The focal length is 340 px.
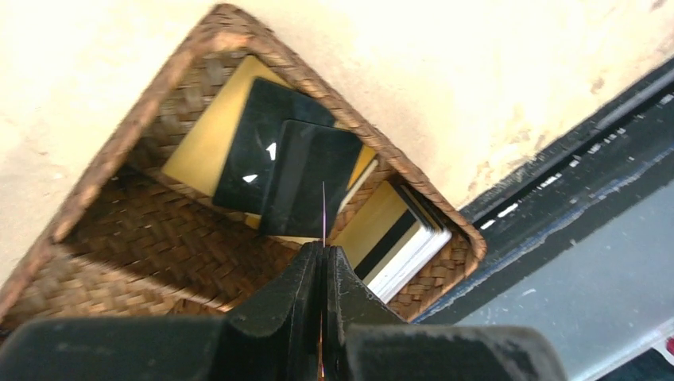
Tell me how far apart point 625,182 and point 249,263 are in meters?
0.361

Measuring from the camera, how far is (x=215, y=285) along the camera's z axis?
169 millimetres

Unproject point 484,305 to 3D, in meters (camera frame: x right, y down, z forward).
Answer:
(0.160, 0.128, 0.382)

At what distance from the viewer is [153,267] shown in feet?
0.493

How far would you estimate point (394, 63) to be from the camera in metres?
0.207

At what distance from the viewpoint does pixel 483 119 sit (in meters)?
0.249

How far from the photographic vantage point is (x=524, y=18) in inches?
8.44

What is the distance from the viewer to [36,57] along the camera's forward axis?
15.6 cm

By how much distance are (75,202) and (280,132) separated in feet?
0.356

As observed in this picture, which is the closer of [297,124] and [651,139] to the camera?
[297,124]

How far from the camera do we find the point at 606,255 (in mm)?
402

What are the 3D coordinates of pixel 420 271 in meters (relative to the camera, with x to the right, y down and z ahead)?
(0.054, 0.055, 0.234)

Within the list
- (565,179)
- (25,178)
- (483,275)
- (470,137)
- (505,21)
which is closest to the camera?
(25,178)

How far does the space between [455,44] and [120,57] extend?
18.5cm

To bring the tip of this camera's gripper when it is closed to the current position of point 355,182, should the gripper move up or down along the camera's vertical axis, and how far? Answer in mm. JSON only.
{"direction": "up", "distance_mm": 31}

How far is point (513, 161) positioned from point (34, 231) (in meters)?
0.336

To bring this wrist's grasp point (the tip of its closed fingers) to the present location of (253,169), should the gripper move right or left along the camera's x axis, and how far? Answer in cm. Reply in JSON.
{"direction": "left", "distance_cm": 4.7}

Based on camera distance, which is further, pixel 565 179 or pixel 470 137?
pixel 565 179

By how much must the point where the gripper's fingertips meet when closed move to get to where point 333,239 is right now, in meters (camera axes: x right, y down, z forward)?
(0.001, 0.012, 0.117)

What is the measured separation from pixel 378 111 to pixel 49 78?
17.3 cm

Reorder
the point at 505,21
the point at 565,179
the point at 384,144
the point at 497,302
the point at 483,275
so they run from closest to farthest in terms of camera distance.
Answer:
the point at 384,144
the point at 505,21
the point at 565,179
the point at 483,275
the point at 497,302

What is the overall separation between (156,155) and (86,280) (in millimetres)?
107

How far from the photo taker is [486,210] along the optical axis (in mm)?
308

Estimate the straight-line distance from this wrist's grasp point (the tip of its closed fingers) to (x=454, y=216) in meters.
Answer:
0.074

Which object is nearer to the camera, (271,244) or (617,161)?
(271,244)

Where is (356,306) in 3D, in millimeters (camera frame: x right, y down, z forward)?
(3, 26, 78)

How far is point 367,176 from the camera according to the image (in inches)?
9.52
